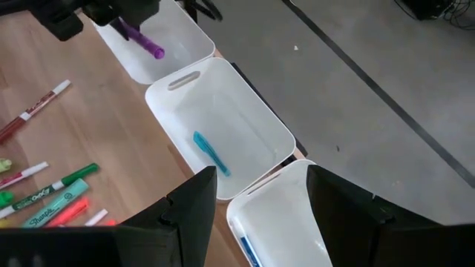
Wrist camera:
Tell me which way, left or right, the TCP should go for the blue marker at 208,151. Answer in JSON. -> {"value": "left"}
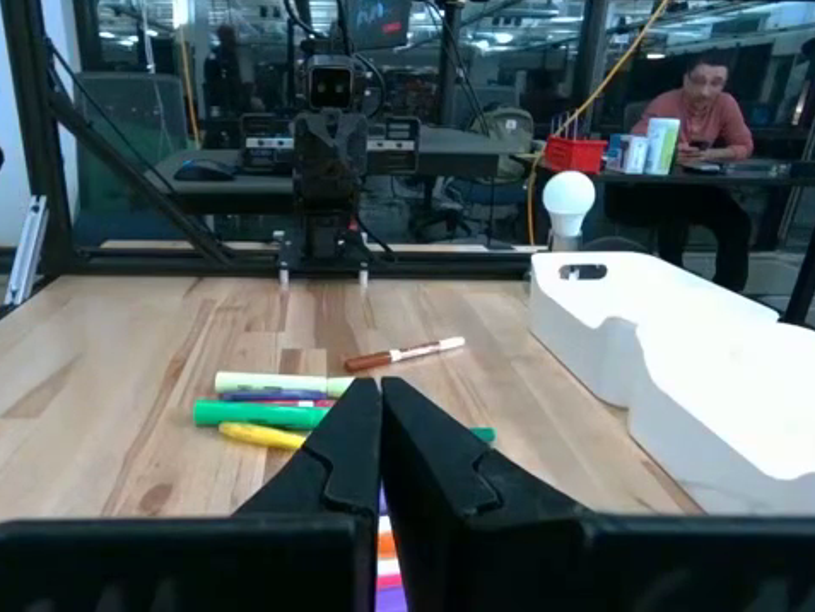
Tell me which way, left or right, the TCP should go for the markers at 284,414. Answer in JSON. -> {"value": "left"}
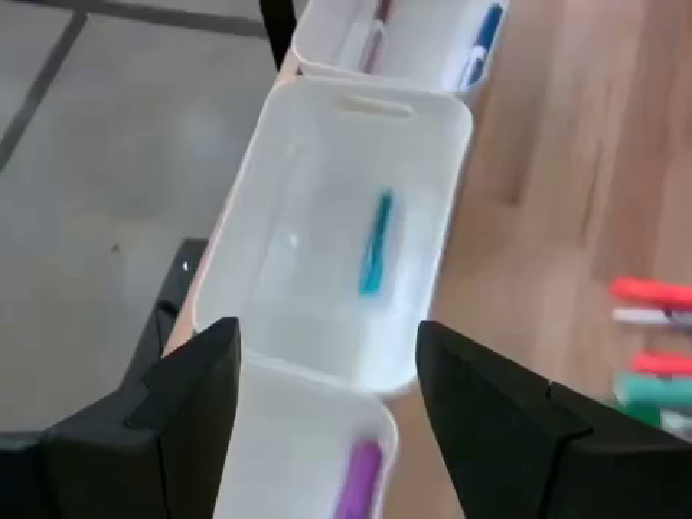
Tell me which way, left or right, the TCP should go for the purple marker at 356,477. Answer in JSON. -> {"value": "right"}
